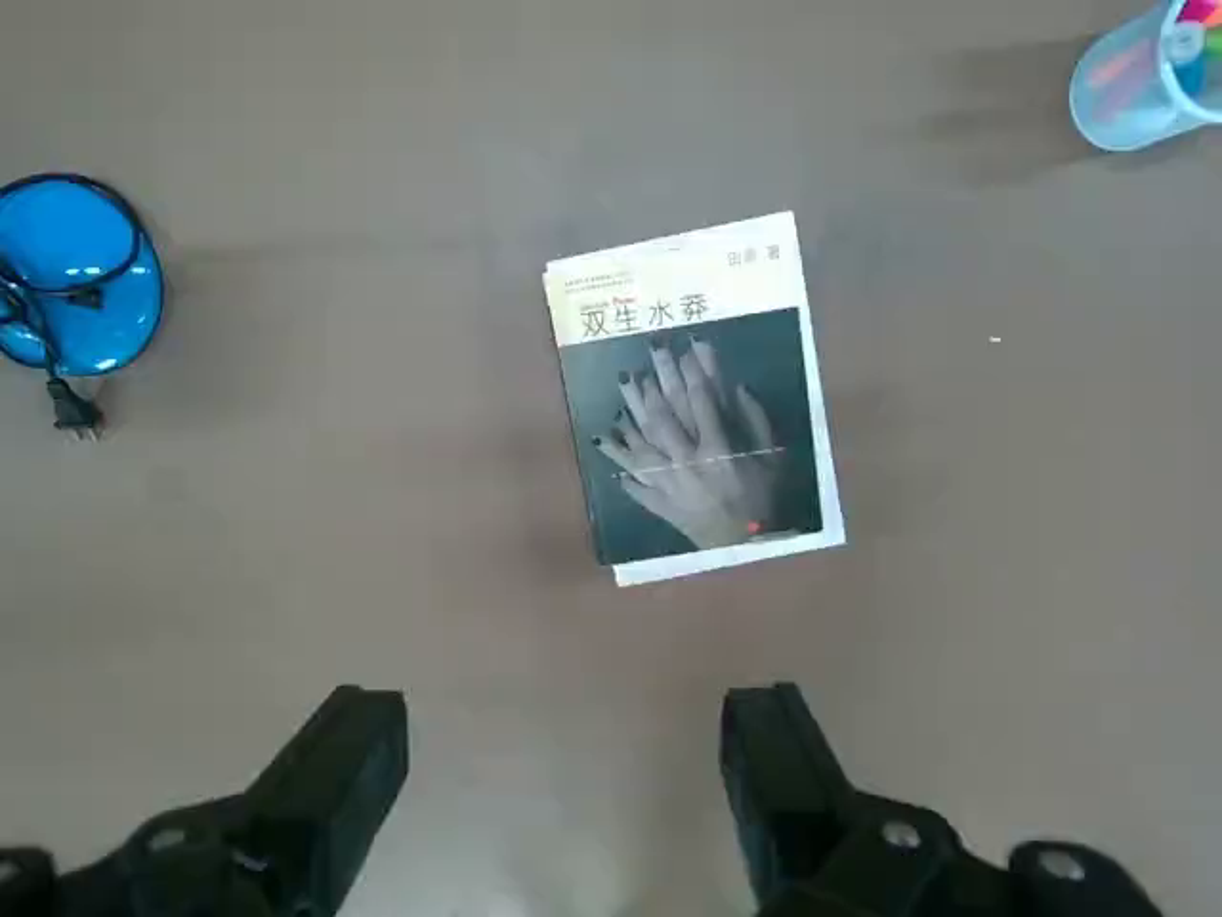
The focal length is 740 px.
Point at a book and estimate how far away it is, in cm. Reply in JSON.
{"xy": [684, 335], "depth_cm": 50.5}
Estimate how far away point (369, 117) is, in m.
0.521
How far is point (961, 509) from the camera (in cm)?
58.4
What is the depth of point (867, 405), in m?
0.566
